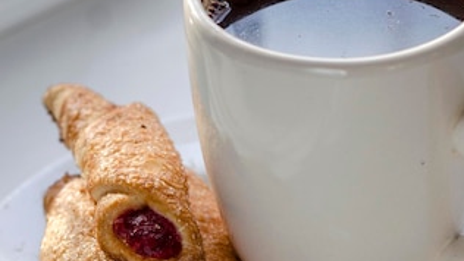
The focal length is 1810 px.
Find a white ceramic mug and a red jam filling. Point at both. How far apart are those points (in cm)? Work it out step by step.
White ceramic mug: at (363, 135), depth ≈ 47.1 cm
Red jam filling: at (149, 233), depth ≈ 49.9 cm
Gap in the image plane ≈ 6.4 cm
Depth gap = 49.9 - 47.1 = 2.8 cm
Total distance = √(gap in the image plane² + depth gap²) = √(6.4² + 2.8²) = 7.0 cm
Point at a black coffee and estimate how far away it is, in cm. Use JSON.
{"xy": [342, 5], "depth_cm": 51.7}
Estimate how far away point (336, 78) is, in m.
0.461
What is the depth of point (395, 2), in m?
0.516
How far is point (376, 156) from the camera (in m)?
0.476
